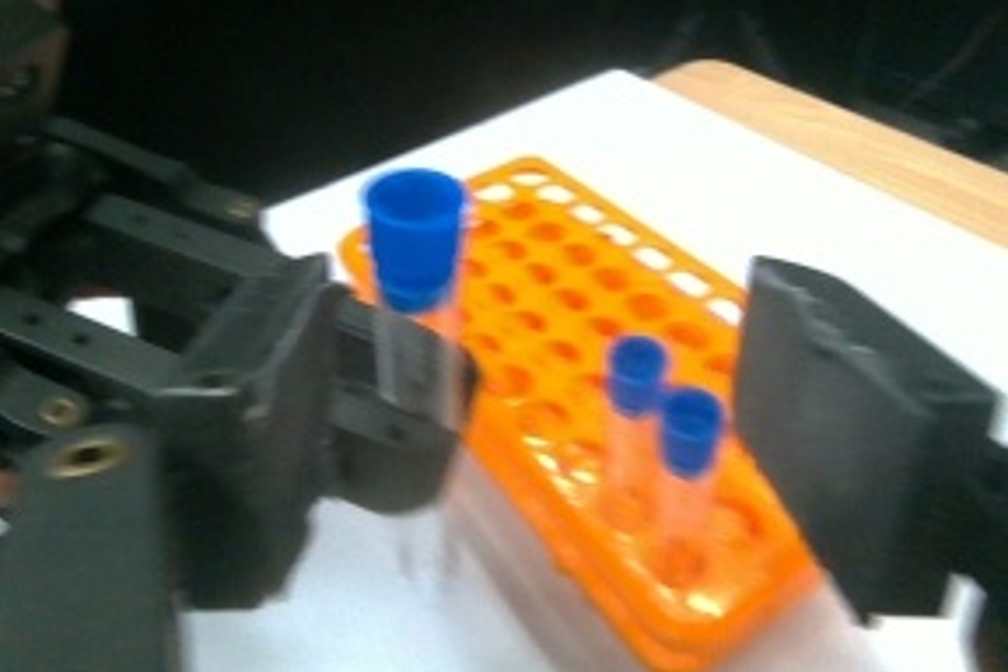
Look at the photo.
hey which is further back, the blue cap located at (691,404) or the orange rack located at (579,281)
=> The orange rack.
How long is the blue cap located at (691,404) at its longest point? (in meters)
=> Roughly 0.021 m.
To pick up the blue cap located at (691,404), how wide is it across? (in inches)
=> Roughly 0.5 in.
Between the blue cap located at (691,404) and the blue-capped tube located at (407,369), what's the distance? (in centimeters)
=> Roughly 7.8 cm.
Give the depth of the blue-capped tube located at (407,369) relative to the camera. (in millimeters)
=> Roughly 143 mm.
